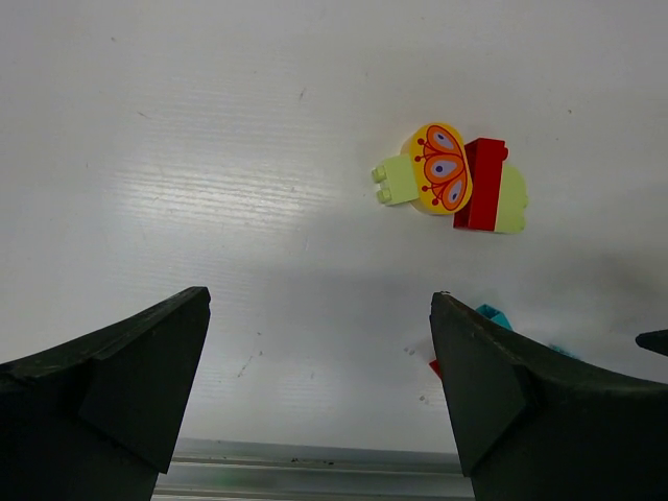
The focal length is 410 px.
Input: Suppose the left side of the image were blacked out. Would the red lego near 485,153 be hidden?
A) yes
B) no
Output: B
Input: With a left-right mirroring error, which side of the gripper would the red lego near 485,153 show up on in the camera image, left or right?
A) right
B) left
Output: B
